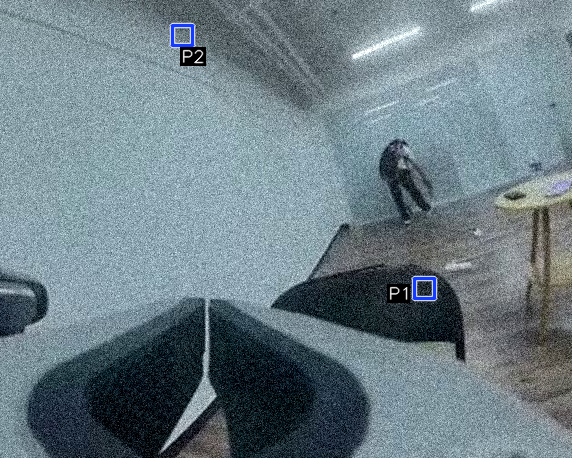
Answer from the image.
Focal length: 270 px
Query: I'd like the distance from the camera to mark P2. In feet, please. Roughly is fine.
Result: 5 feet from the camera.
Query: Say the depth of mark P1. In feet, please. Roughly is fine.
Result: About 2 feet.
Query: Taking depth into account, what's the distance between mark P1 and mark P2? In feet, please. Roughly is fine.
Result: Just about 7 feet.
